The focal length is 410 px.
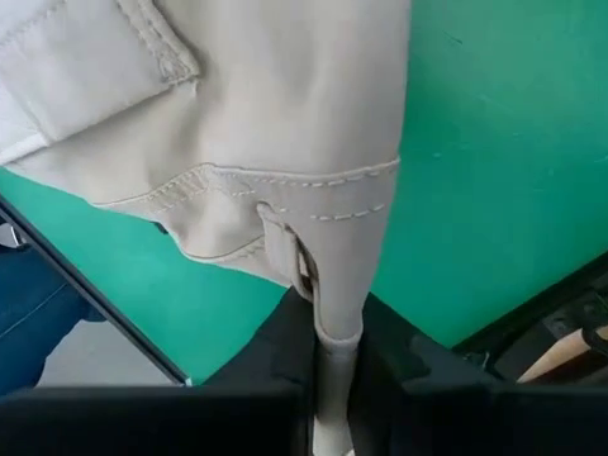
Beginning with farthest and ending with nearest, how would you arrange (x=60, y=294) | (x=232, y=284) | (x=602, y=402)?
(x=60, y=294)
(x=232, y=284)
(x=602, y=402)

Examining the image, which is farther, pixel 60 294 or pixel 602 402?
pixel 60 294

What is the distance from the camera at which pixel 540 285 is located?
27.4cm

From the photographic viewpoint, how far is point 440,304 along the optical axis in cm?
29.2

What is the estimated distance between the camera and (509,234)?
10.52 inches

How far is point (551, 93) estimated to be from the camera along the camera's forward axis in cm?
23.7

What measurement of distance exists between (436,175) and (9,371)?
683 mm

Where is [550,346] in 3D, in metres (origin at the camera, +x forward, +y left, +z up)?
(0.273, -0.162, -0.078)

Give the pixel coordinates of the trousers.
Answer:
(327, 274)

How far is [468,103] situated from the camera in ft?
0.813

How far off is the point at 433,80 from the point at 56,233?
1.066 feet

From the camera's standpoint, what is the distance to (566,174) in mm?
249

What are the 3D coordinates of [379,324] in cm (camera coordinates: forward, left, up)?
(7.8, -1.4, -1.8)

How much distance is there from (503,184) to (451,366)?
0.740 ft

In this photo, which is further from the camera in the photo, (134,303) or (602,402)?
(134,303)

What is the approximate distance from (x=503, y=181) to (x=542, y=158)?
2.5cm

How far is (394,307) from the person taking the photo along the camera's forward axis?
0.301 m

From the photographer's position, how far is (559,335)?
26.9cm
